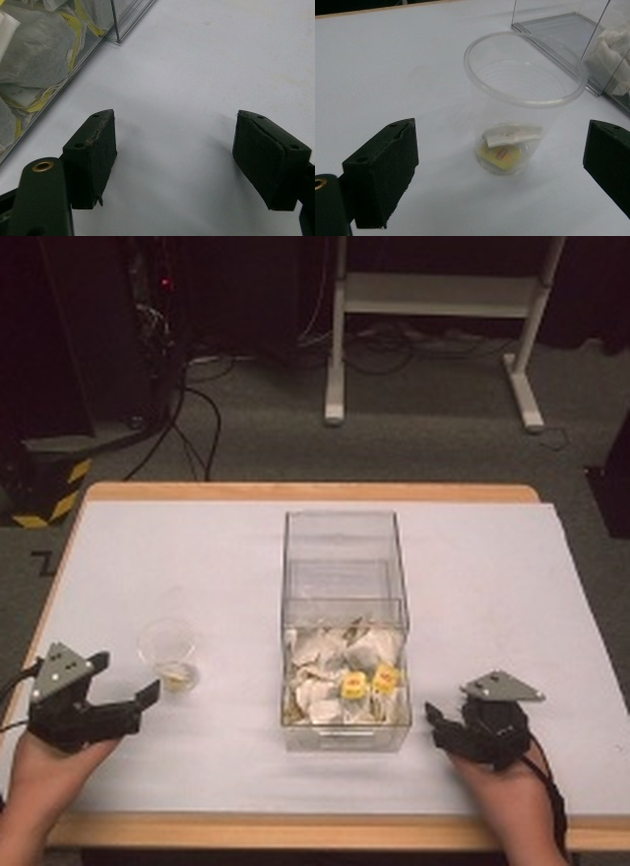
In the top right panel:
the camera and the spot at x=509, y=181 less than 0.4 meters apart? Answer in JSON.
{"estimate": true}
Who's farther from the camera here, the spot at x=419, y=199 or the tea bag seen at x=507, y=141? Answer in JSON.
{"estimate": "spot at x=419, y=199"}
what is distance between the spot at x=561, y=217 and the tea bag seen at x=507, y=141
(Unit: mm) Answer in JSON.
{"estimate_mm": 74}
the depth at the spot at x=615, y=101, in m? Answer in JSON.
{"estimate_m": 0.238}
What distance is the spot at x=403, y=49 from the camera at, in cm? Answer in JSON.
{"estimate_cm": 28.7}
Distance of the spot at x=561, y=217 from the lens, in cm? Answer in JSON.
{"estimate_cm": 15.3}
